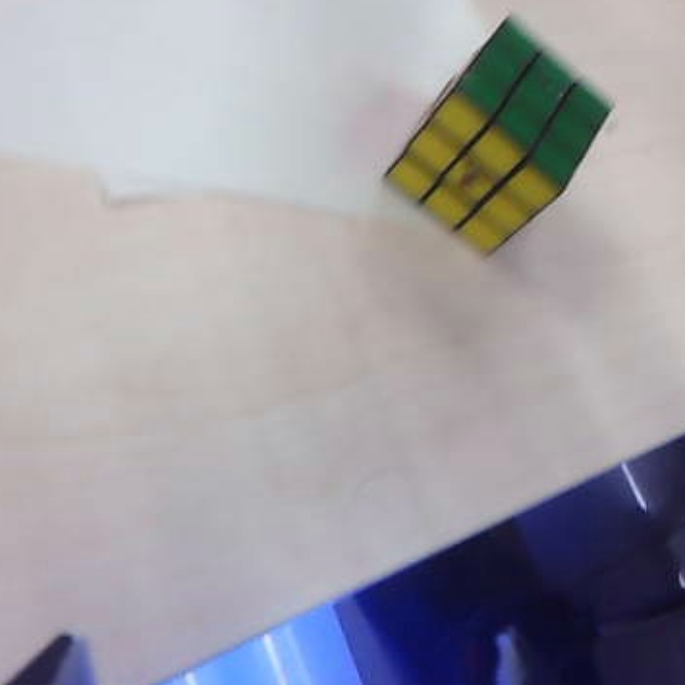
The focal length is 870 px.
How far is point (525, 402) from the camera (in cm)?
35.5
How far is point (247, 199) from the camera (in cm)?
33.4
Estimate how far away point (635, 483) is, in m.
1.358
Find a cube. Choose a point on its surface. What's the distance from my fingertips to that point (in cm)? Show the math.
Where the fingertips would meet: at (287, 650), depth: about 9.5 cm
Cube: at (504, 137), depth: about 32.6 cm
Forward = object depth - fingertip depth = 32.6 - 9.5 = 23.1 cm
Right of the fingertips: about 5.8 cm
Down from the fingertips: about -9.8 cm
Total distance = sqrt(forward^2 + right^2 + down^2) = sqrt(23.1^2 + 5.8^2 + (-9.8)^2) = 25.8 cm
